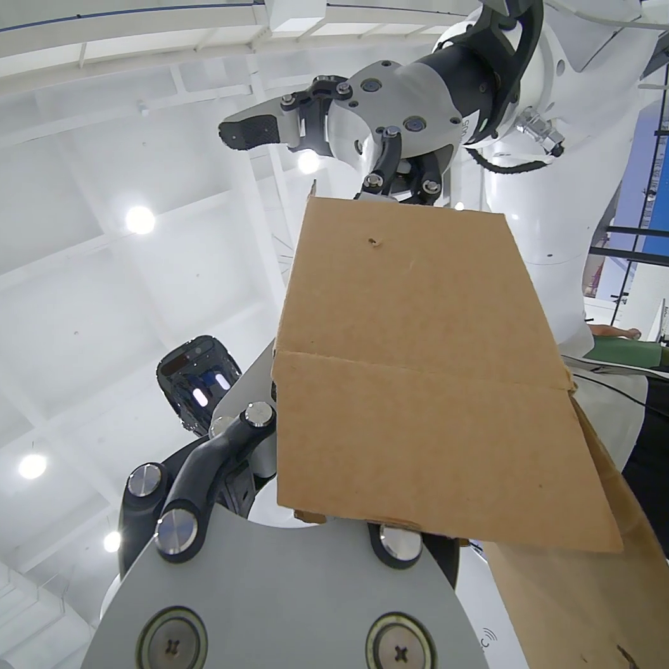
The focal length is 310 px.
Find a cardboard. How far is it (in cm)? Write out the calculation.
Location: (424, 384)
Edges: (275, 354), (572, 385)
Span in pixels = √((572 - 275)² + (385 - 354)²) = 299 px
Actual span ≈ 7.5 cm
Depth = focal length × actual span / span in pixels = 310 × 7.5 / 299 = 7.8 cm
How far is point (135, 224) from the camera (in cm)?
355.8
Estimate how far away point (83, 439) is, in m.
4.10
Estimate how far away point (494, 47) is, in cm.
14.4
